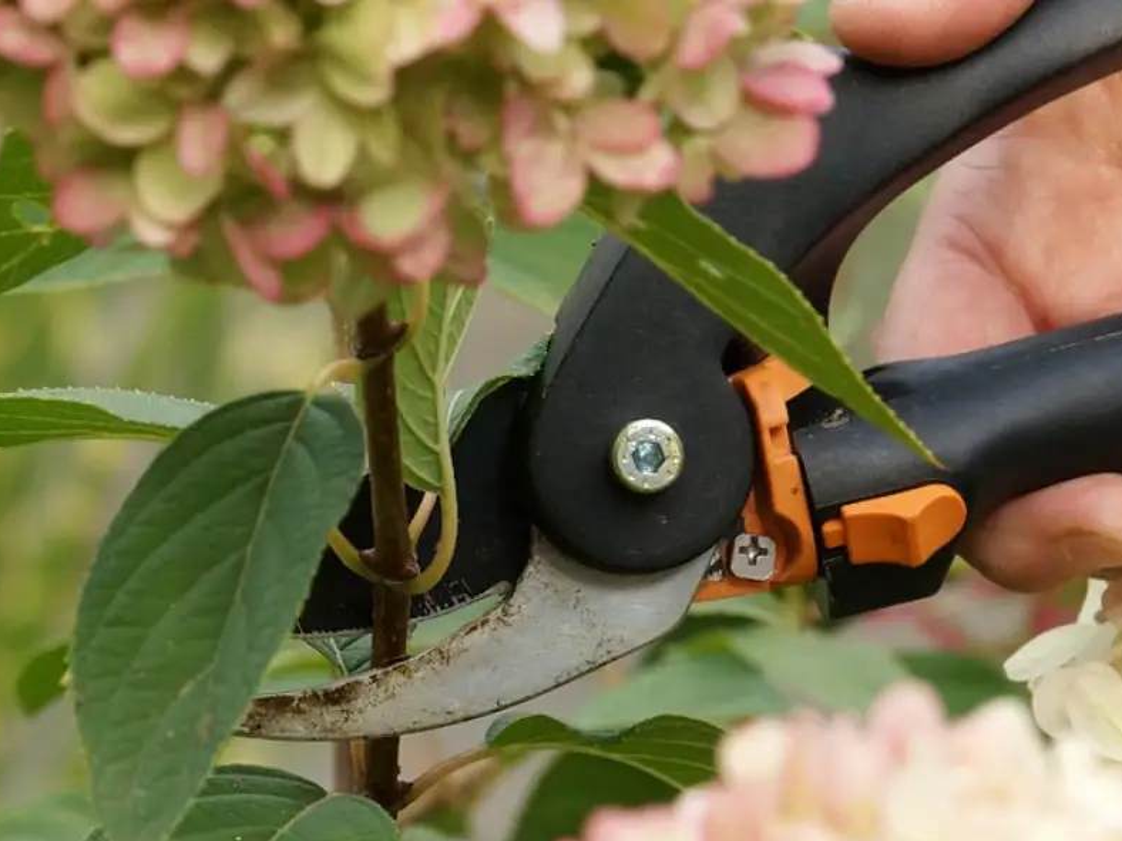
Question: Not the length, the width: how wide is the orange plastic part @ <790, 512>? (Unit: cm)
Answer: 2.9 centimeters

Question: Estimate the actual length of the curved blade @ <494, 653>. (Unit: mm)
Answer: 67 millimeters

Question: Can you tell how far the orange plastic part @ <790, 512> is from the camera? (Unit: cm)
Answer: 41.4 centimeters

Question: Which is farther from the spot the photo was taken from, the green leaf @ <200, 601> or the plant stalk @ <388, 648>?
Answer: The plant stalk

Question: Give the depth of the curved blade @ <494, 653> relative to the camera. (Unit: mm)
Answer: 403 millimeters

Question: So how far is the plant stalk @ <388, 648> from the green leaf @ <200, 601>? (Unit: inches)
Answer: 2.2 inches

